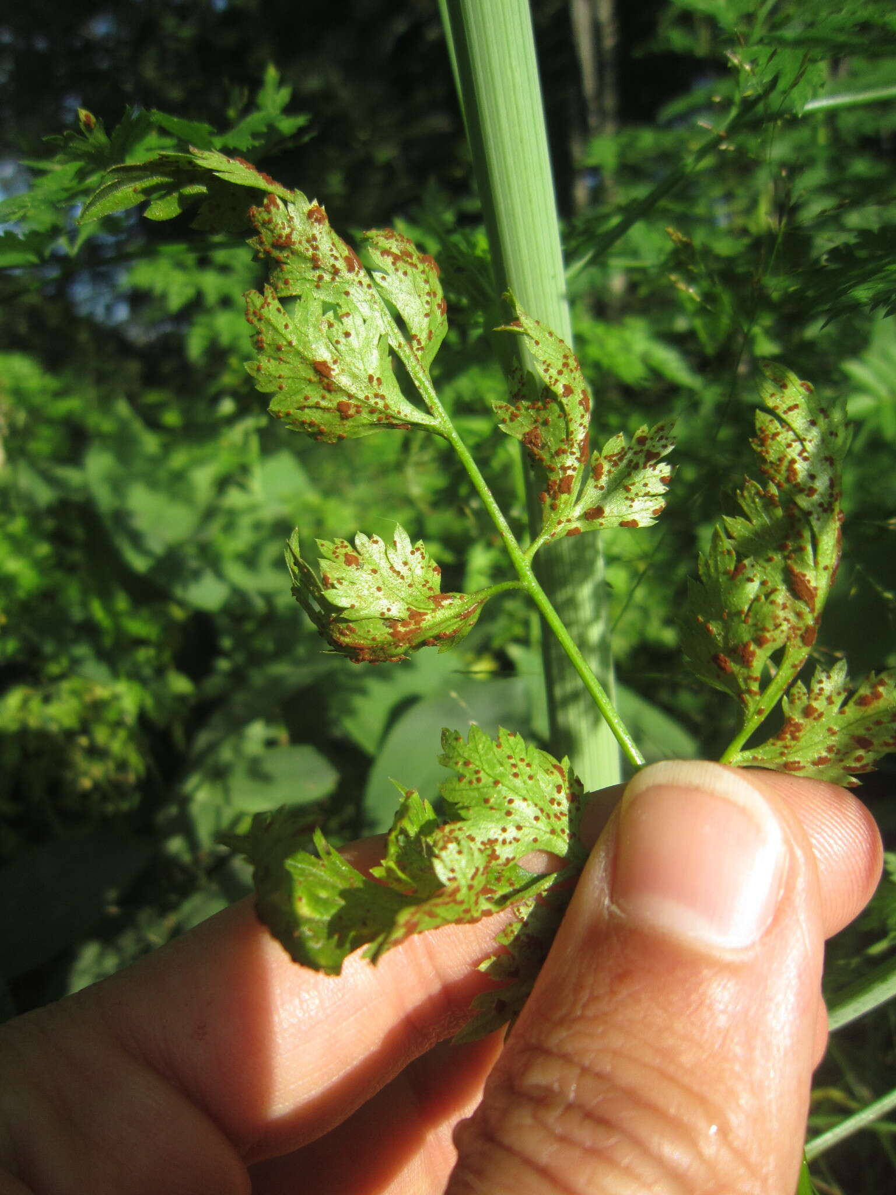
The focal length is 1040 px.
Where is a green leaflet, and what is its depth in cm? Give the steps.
Pixel: (436, 869)
Opposite edges: (264, 919), (576, 830)
Apparent span = sqrt((576 - 264)^2 + (919 - 830)^2) = 324 px
True span: about 2.7 cm
Depth = focal length * true span / apparent span = 1040 * 2.7 / 324 = 8.7 cm
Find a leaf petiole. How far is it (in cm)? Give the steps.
Pixel: (513, 542)
Opposite edges: (380, 299), (638, 765)
Apparent span = sqrt((638 - 380)^2 + (765 - 299)^2) = 533 px
True span: about 4.6 cm
Depth = focal length * true span / apparent span = 1040 * 4.6 / 533 = 9.0 cm
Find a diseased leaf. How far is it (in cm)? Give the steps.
Pixel: (770, 552)
Opposite edges: (745, 724), (810, 387)
Apparent span = sqrt((810 - 745)^2 + (724 - 387)^2) = 343 px
True span: about 3.0 cm
Depth = focal length * true span / apparent span = 1040 * 3.0 / 343 = 9.1 cm
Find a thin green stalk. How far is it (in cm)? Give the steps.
Pixel: (767, 702)
Opposite edges: (724, 762), (805, 650)
Apparent span = sqrt((805 - 724)^2 + (762 - 650)^2) = 138 px
True span: about 1.2 cm
Depth = focal length * true span / apparent span = 1040 * 1.2 / 138 = 9.0 cm
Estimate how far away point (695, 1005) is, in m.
0.09
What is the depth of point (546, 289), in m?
0.10
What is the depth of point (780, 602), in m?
0.09
